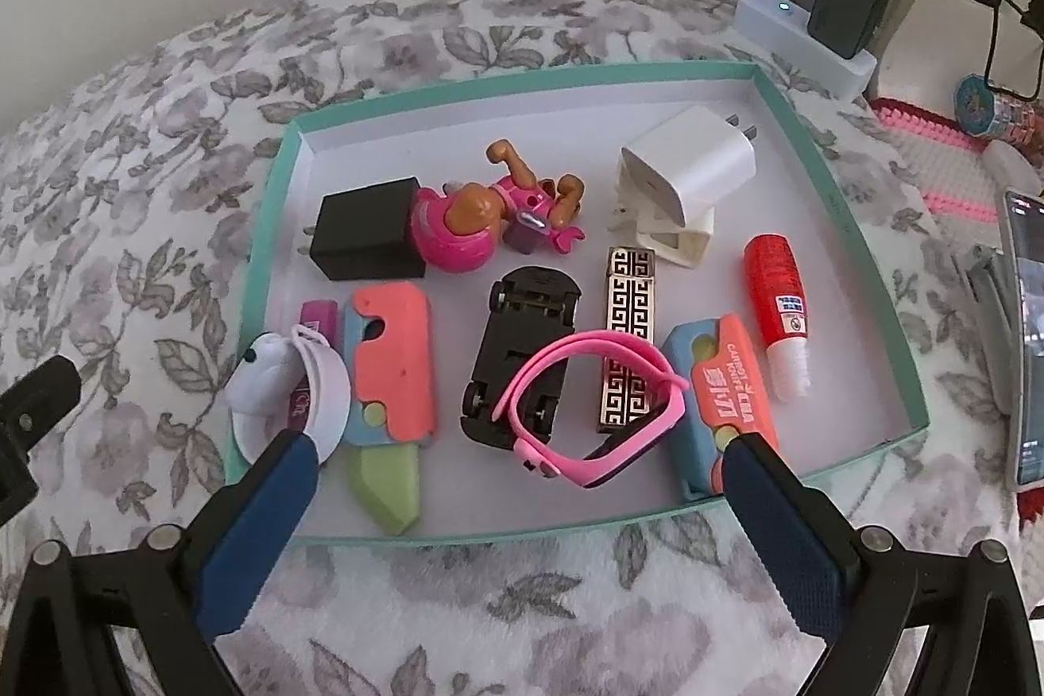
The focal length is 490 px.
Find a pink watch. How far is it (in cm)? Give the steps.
Location: (628, 349)
Opposite edges: (540, 350), (637, 457)
Span in pixels = √((637 - 540)² + (457 - 350)²) = 144 px
Real span ≈ 4.9 cm
Distance = focal length × real span / span in pixels = 490 × 4.9 / 144 = 16.7 cm
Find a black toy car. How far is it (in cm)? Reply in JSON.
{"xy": [531, 302], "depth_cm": 19.2}
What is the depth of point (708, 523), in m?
0.168
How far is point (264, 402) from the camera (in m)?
0.181
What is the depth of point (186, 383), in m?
0.219
